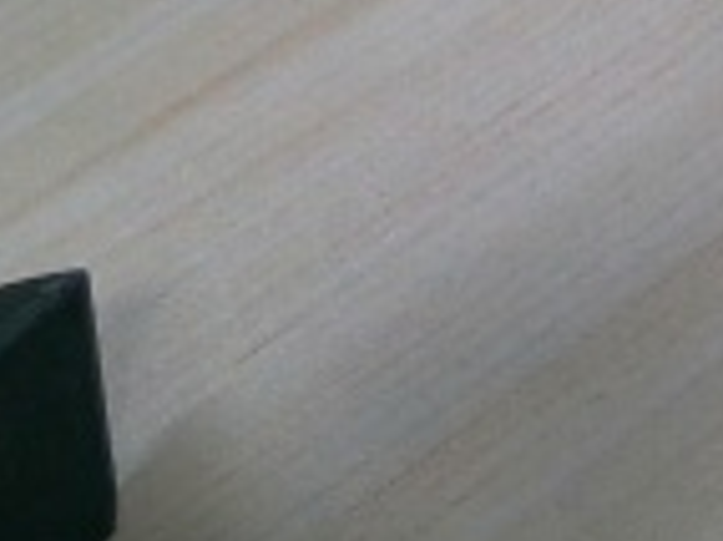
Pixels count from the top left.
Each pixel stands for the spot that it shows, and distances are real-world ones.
The distance of the spot at pixel <614, 214> from the spot at pixel <123, 73> is about 6 centimetres.
Of the spot at pixel <583, 513> and the spot at pixel <103, 169>, the lower depth value goes to the spot at pixel <583, 513>.
Between the spot at pixel <22, 437> and the spot at pixel <401, 376>, the one closer to the camera is the spot at pixel <22, 437>.
The depth of the spot at pixel <599, 113> is 12 centimetres.
Going straight from the spot at pixel <599, 113> to the spot at pixel <401, 376> covers 4 centimetres.
The distance from the camera to the spot at pixel <123, 73> comes out to 13 centimetres.
The picture puts the spot at pixel <614, 214> at a depth of 11 centimetres.
